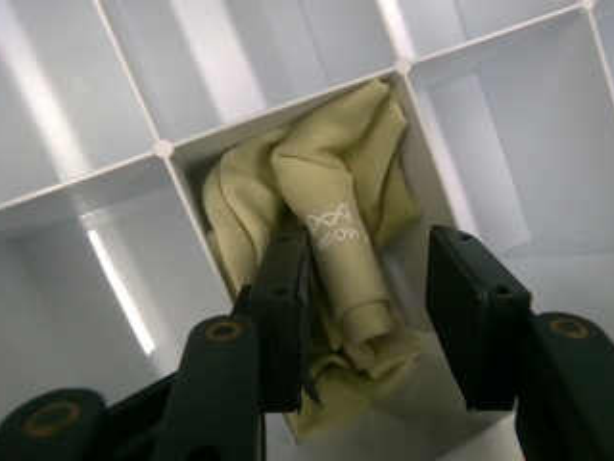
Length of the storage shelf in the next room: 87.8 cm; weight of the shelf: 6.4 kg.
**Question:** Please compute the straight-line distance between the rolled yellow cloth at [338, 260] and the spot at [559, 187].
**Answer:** about 10.0 centimetres

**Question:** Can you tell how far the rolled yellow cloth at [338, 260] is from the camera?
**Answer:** about 8.7 centimetres

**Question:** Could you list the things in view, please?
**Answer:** Yellow-green fabric item, white divided tray, dark gripper fingers

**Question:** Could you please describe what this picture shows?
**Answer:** Dark gripper fingers reach towards a folded yellow-green fabric item with a white logo, which sits in one compartment of a white divided tray.

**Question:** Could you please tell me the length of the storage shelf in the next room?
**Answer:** The storage shelf is 87.8 cm long.

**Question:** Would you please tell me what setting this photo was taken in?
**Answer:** Inside a white divided tray

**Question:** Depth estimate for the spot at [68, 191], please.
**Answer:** about 9.3 centimetres

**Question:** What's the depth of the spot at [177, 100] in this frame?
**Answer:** about 14.1 centimetres

